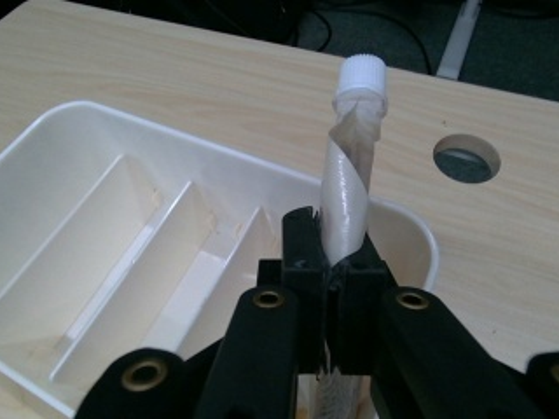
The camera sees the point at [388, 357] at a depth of 2.6 inches.
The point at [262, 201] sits 8.5 inches from the camera.
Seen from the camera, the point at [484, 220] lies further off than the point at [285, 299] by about 7.6 inches.
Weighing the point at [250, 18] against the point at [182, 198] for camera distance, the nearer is the point at [182, 198].
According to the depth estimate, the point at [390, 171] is 11.5 inches from the camera.
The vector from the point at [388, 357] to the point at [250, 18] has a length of 52.6 inches.
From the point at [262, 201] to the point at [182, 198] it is 1.9 inches.
